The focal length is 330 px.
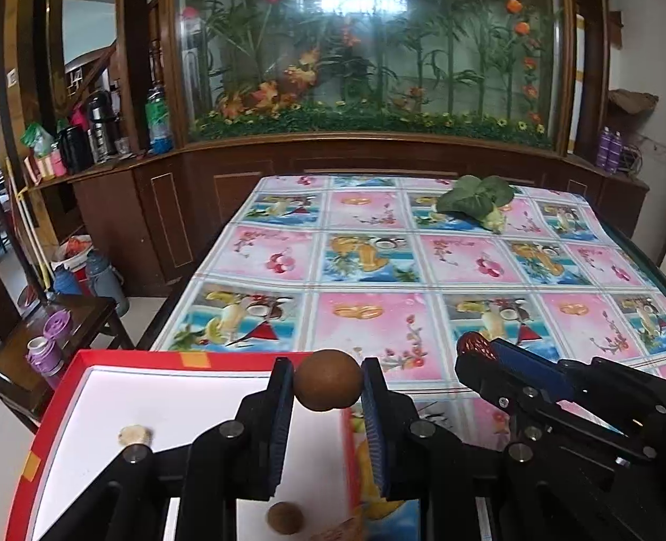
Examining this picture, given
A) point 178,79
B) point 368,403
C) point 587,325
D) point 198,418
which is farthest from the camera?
point 178,79

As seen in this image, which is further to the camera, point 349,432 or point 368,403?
point 349,432

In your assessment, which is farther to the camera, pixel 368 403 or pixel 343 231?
pixel 343 231

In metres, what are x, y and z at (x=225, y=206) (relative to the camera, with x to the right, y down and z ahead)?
(-0.492, -0.299, 1.439)

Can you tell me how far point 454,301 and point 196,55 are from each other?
1435 millimetres

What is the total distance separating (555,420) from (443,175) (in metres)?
1.376

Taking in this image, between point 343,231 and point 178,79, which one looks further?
point 178,79

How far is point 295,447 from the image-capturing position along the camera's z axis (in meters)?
0.209

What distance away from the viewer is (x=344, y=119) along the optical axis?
4.232 ft

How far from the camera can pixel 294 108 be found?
1259 millimetres

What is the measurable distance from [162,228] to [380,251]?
4.227ft

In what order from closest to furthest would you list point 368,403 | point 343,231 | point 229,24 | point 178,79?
1. point 368,403
2. point 343,231
3. point 229,24
4. point 178,79

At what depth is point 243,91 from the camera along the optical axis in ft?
3.975

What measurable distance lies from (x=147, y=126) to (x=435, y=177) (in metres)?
1.332

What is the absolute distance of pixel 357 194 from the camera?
61.3cm

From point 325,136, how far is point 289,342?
43.38 inches

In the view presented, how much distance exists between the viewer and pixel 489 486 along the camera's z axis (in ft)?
0.195

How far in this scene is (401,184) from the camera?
0.638m

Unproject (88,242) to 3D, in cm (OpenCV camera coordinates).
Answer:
(-130.6, -16.1, 140.1)

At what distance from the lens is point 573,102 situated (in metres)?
1.073

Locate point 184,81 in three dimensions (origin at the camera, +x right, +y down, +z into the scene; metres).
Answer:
(-0.650, -0.842, 1.164)

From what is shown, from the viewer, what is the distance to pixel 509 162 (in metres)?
1.252

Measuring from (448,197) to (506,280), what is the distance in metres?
0.194
